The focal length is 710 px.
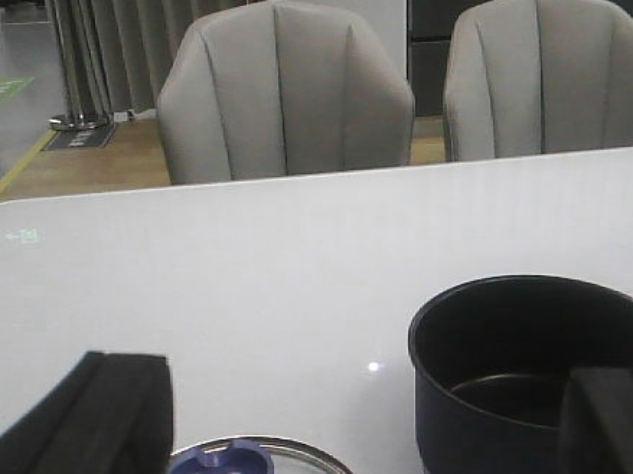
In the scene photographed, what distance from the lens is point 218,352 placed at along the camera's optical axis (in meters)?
0.598

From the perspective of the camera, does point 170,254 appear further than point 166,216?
No

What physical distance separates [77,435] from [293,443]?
0.406 meters

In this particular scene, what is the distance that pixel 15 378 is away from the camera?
1.919ft

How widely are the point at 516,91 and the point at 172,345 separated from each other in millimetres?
1037

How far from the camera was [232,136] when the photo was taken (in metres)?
1.400

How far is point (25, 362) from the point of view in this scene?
60.3 cm

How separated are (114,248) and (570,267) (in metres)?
0.482

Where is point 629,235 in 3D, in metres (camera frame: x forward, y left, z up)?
(0.747, -0.339, 0.002)

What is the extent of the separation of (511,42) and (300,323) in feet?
3.250

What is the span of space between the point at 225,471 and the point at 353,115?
1.061 m

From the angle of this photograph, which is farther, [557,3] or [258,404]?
[557,3]

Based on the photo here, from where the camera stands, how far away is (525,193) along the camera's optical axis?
2.856ft

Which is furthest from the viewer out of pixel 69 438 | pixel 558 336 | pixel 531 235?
pixel 531 235

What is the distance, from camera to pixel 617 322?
1.511 ft

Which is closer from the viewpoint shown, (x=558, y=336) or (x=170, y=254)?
(x=558, y=336)

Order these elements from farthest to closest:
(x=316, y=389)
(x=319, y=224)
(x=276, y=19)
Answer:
1. (x=276, y=19)
2. (x=319, y=224)
3. (x=316, y=389)

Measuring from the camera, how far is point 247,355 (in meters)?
0.590

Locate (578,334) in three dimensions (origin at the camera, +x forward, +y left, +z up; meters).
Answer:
(0.485, -0.184, -0.069)

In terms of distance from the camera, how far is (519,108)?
4.674 ft

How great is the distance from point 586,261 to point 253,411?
379 millimetres

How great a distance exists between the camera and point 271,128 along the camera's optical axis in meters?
1.431

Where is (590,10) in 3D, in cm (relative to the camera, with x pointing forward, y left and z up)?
(140.7, -55.5, 45.9)
